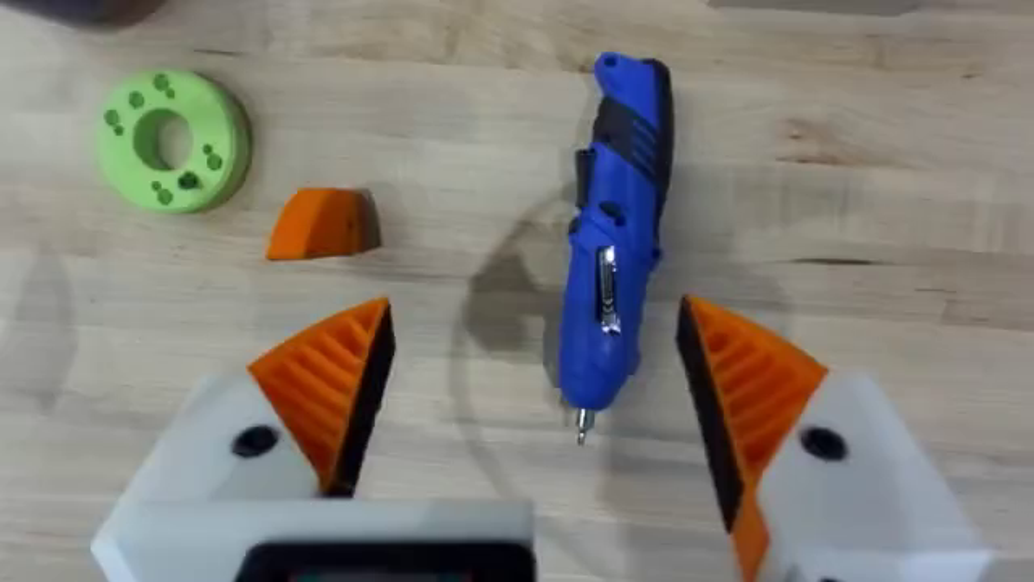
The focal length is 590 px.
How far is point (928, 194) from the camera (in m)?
0.35
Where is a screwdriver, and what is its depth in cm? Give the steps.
Position in the image: (619, 243)
Endpoints: (599, 411), (633, 59)
Size in the image = √((633 - 599)² + (411 - 59)²) = 354 px
True size ≈ 19.7 cm
Depth = focal length · true size / size in the image = 590 · 19.7 / 354 = 32.8 cm
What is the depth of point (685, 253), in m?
0.36
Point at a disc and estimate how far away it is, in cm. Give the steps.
Position in the image: (172, 138)
Endpoints: (96, 141), (251, 141)
Size in the image = 251 - 96 = 155 px
True size ≈ 9.1 cm
Depth = focal length · true size / size in the image = 590 · 9.1 / 155 = 34.6 cm
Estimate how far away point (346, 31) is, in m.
0.37
